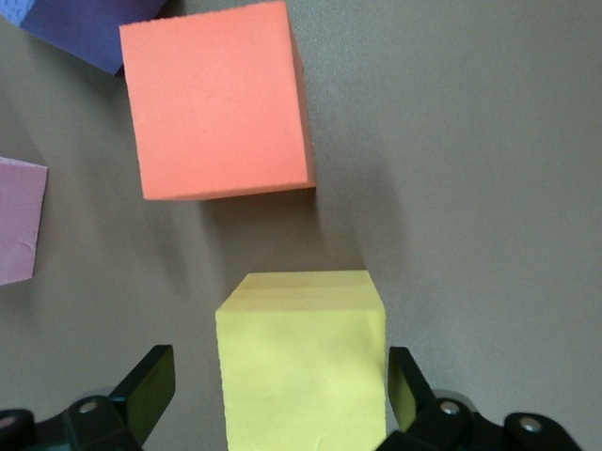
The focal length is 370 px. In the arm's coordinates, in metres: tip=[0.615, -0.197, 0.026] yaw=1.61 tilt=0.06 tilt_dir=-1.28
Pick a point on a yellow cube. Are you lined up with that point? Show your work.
Yellow cube: pixel (302, 334)
Spot straight below the gripper: (281, 367)
Error right in the image ≈ 0.012 m
Error up in the image ≈ 0.028 m
Image right, in the arm's axes = (cos(yaw), sin(yaw)) = (cos(1.61), sin(1.61)) = (-0.039, 0.999)
Image up, in the arm's axes = (-sin(yaw), cos(yaw)) = (-0.999, -0.039)
Move = error right × image right + error up × image up = 0.012 × (-0.039, 0.999) + 0.028 × (-0.999, -0.039) = (-0.028, 0.011) m
Goal = tip + move = (0.615, -0.197) + (-0.028, 0.011) = (0.587, -0.186) m
Length of the move = √((-0.028)² + 0.011²) = 0.030 m
Lined up (within 0.02 m)? 0.030 ≥ 0.02, so no
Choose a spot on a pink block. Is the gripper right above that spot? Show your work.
Pink block: pixel (22, 178)
Spot straight below the gripper: (281, 367)
Error right in the image ≈ -0.130 m
Error up in the image ≈ 0.088 m
Image right, in the arm's axes = (cos(yaw), sin(yaw)) = (cos(1.61), sin(1.61)) = (-0.039, 0.999)
Image up, in the arm's axes = (-sin(yaw), cos(yaw)) = (-0.999, -0.039)
Move = error right × image right + error up × image up = -0.130 × (-0.039, 0.999) + 0.088 × (-0.999, -0.039) = (-0.083, -0.133) m
Goal = tip + move = (0.615, -0.197) + (-0.083, -0.133) = (0.532, -0.330) m
Length of the move = √((-0.083)² + (-0.133)²) = 0.157 m
Lined up (within 0.02 m)? 0.157 ≥ 0.02, so no
